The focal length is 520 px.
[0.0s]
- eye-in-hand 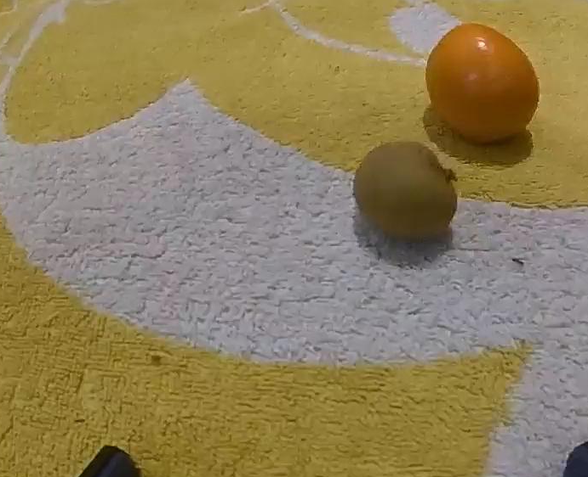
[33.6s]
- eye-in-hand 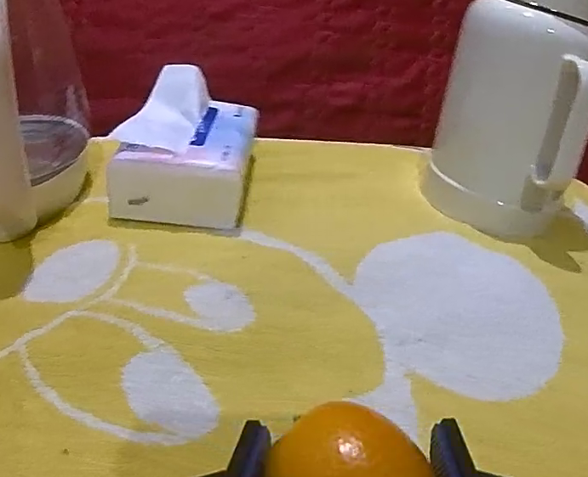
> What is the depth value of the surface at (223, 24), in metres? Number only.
0.800
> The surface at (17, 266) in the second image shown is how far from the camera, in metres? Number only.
0.295
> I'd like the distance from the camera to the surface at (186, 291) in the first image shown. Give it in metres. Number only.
0.141
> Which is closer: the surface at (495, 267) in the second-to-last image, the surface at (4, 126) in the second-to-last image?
surface at (495, 267) in the second-to-last image
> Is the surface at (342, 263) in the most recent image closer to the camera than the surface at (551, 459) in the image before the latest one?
Nope.
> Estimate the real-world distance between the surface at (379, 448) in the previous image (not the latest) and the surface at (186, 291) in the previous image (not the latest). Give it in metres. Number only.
0.067
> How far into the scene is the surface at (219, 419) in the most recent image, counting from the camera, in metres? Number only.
0.218
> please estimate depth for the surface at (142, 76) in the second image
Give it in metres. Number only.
0.810
